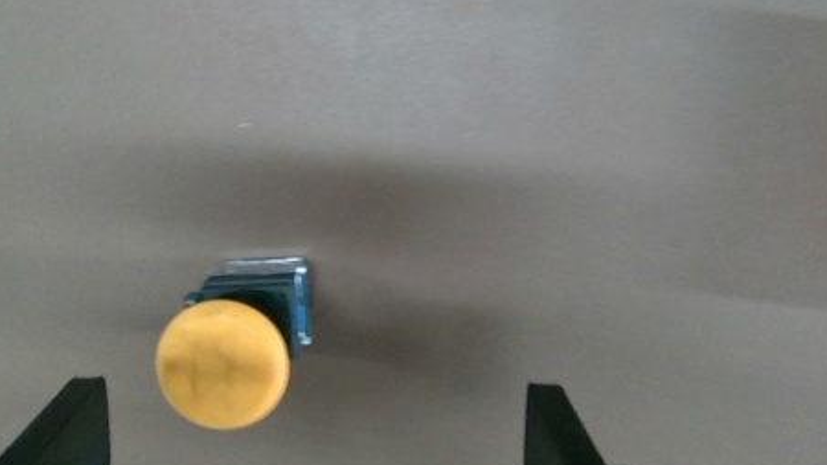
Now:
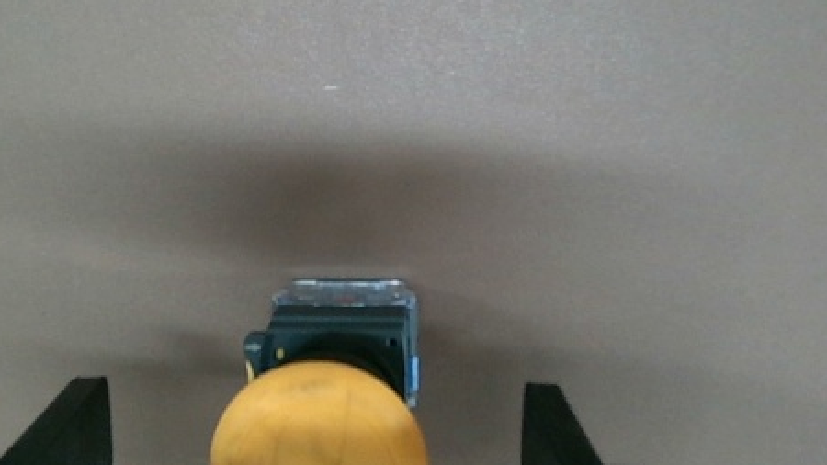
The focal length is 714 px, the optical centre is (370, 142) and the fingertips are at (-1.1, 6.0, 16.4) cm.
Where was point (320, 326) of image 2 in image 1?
[235, 286]
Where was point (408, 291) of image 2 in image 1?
[303, 263]
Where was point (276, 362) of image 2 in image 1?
[196, 304]
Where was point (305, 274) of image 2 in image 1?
[236, 257]
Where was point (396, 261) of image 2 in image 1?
[304, 244]
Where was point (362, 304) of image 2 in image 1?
[267, 272]
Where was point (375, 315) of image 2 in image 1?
[273, 278]
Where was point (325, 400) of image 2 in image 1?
[221, 321]
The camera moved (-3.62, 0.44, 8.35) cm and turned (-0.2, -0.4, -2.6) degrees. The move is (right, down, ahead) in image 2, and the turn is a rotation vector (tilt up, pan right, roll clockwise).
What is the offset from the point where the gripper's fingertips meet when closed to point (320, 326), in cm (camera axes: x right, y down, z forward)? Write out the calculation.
Same point in image 1: (235, 286)
Lens distortion: small
With the camera's turn undone = (235, 286) rotated by (0.2, 0.4, 2.6) degrees = (234, 277)
Shift in x = 234 - 320 = -86 px
Pixels from centre = 234 - 370 = -136 px
Depth = (focal length * move right - pixels from centre * move ahead) / shift = (714 * (-3.62) - (-136) * 8.35) / (-86) = (-2584.68 - (-1135.6)) / (-86) = -1449.08 / (-86) = 16.8 cm
Right of the camera = (x - centre x) * depth / focal length = (320 - 370) * 16.8 / 714 = -1.2 cm
Down from the camera = (y - centre y) * depth / focal length = (326 - 142) * 16.8 / 714 = 4.3 cm
From the fingertips = (right, down, depth) - fingertips = (-1.2, 4.3, 16.8) - (-1.1, 6.0, 16.4) = (-0.1, -1.7, 0.4) cm
Between the fingers? maybe
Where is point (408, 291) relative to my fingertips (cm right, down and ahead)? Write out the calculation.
Same point in image 1: (303, 263)
Lens distortion: small
With the camera's turn undone = (303, 263) rotated by (0.2, 0.4, 2.6) degrees = (303, 257)
Shift in x = 303 - 408 = -105 px
Pixels from centre = 303 - 370 = -67 px
Depth = (focal length * move right - pixels from centre * move ahead) / shift = (714 * (-3.62) - (-67) * 8.35) / (-105) = (-2584.68 - (-559.45)) / (-105) = -2025.23 / (-105) = 19.3 cm
Right of the camera = (x - centre x) * depth / focal length = (408 - 370) * 19.3 / 714 = 1.0 cm
Down from the camera = (y - centre y) * depth / focal length = (291 - 142) * 19.3 / 714 = 4.0 cm
From the fingertips = (right, down, depth) - fingertips = (1.0, 4.0, 19.3) - (-1.1, 6.0, 16.4) = (2.1, -2.0, 2.9) cm
Between the fingers? no
